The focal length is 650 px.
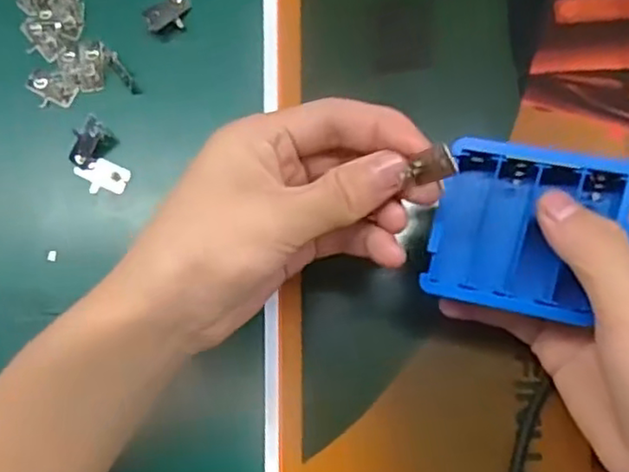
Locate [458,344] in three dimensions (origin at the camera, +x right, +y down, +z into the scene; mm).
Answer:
(70, 55, 329)

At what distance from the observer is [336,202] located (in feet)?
0.86

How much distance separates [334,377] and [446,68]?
0.17 m

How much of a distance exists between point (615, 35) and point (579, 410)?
7.32 inches

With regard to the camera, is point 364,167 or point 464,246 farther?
point 464,246

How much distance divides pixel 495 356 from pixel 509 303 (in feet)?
0.18

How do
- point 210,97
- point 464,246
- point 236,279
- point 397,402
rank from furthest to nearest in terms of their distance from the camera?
point 210,97 > point 397,402 > point 464,246 > point 236,279

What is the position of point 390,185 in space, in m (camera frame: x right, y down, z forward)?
(0.028, -0.018, 0.263)

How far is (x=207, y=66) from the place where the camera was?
360 millimetres

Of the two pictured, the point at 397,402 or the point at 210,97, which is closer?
the point at 397,402

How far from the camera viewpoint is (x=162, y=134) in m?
0.35

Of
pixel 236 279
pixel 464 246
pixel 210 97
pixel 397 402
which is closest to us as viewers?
pixel 236 279

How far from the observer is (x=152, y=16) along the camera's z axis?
0.35 metres

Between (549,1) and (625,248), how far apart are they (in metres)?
0.16

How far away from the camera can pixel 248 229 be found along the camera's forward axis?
9.83 inches

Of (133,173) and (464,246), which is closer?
(464,246)

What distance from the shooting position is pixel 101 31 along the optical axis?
1.186 feet

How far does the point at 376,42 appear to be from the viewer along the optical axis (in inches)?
14.10

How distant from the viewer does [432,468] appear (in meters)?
0.32

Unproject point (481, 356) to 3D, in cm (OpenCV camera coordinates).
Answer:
(8.0, 6.1, 32.7)

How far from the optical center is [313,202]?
258 mm

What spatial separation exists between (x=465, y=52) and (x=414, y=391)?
0.17 meters
